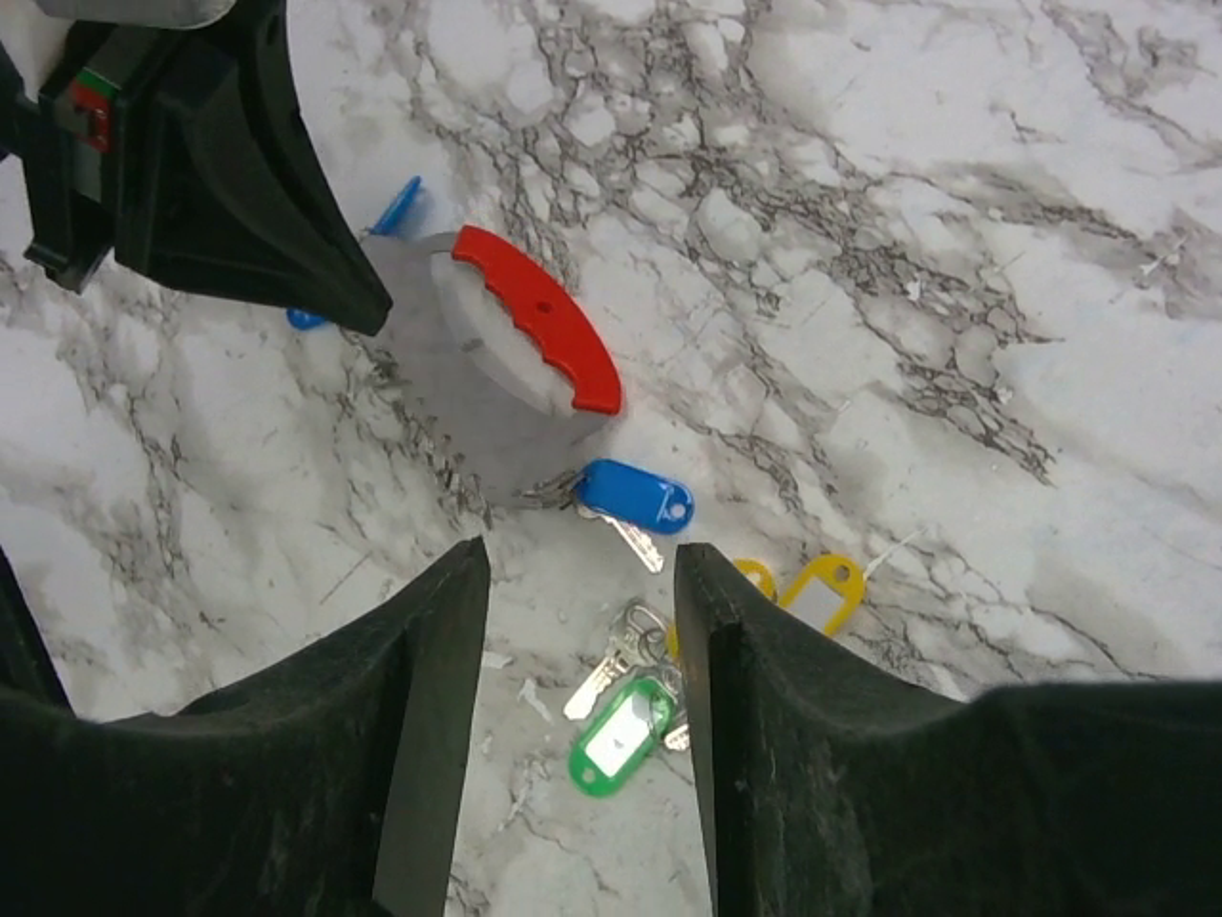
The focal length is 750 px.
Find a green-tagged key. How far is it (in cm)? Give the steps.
Position in the image: (608, 753)
Opposite edges: (577, 787), (665, 688)
Apparent size = sqrt((665 - 577)^2 + (787 - 688)^2) = 132 px
Real size ≈ 4.9 cm
Depth = focal length * real size / apparent size = 750 * 4.9 / 132 = 27.8 cm
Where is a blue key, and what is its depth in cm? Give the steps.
Position in the image: (652, 501)
Opposite edges: (583, 478), (691, 516)
Apparent size = sqrt((691 - 583)^2 + (516 - 478)^2) = 114 px
Real size ≈ 4.5 cm
Depth = focal length * real size / apparent size = 750 * 4.5 / 114 = 29.6 cm
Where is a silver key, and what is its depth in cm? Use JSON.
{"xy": [642, 545], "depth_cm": 30.0}
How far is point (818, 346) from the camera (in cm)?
30.7
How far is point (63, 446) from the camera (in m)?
0.380
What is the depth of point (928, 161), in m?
0.320
